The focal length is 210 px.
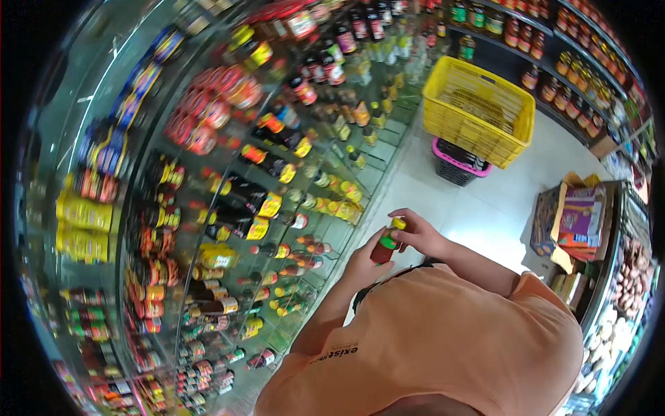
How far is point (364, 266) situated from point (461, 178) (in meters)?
1.197

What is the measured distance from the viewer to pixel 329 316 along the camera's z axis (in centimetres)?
45.4

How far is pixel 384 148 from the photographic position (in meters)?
1.586

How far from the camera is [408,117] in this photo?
1408 mm

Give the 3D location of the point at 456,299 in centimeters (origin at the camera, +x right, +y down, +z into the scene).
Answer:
(17.0, 12.9, 26.0)

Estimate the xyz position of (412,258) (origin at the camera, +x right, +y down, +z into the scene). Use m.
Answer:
(0.548, 0.350, 1.527)

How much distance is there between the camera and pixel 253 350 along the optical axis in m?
1.632

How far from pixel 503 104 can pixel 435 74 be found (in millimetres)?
503

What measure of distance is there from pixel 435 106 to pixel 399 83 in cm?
55.2

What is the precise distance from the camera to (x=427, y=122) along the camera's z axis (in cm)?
100.6

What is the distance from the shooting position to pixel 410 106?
1.343 meters

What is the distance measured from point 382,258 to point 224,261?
1.782 ft

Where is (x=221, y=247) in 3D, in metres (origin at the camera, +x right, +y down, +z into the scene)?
(-0.446, 0.135, 0.703)

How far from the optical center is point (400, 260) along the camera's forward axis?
1592mm

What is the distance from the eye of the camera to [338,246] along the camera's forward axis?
1.337 m

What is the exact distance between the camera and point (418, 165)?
1634mm
